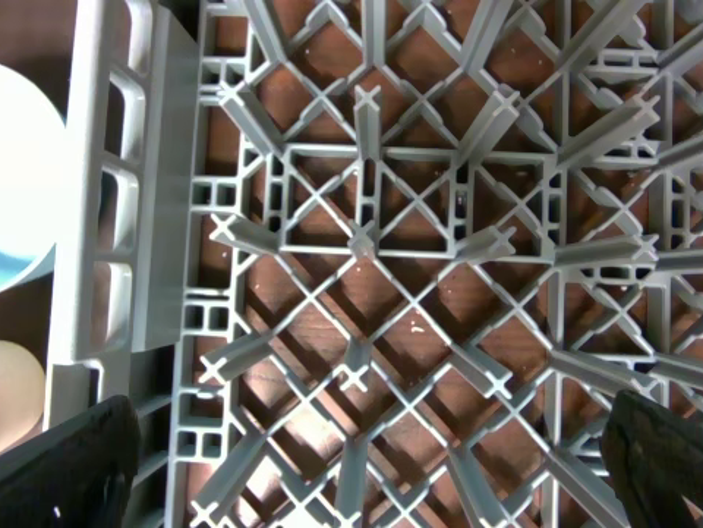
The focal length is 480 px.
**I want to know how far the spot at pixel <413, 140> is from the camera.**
Estimated at 26.5 cm.

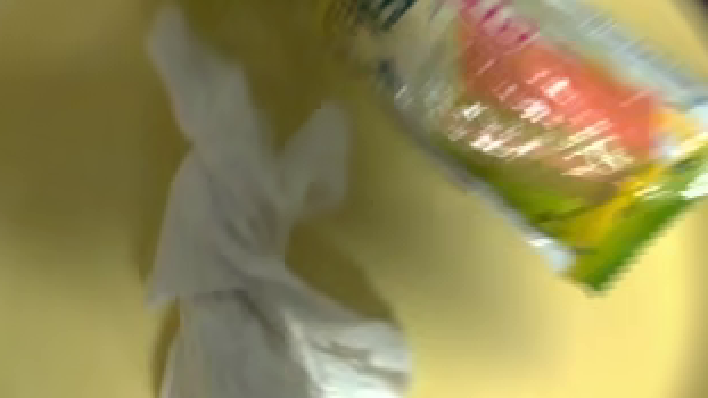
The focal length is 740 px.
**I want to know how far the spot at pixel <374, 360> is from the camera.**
Estimated at 16.3 cm.

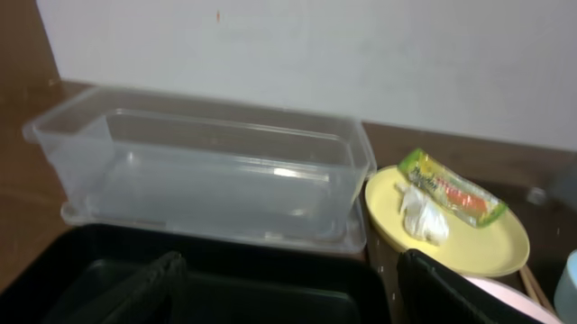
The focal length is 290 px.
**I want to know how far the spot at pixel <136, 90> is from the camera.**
Estimated at 36.8 cm.

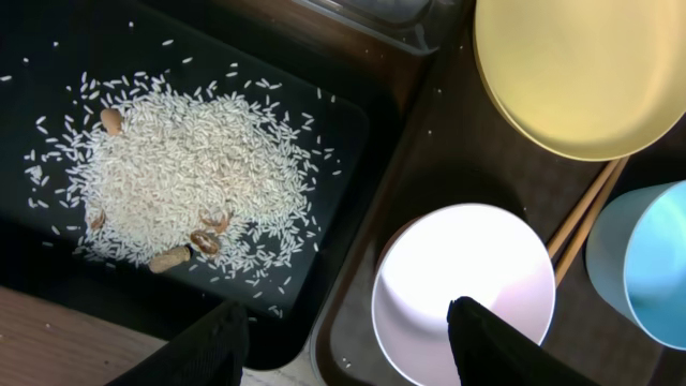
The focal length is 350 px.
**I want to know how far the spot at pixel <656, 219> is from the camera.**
Estimated at 27.6 cm.

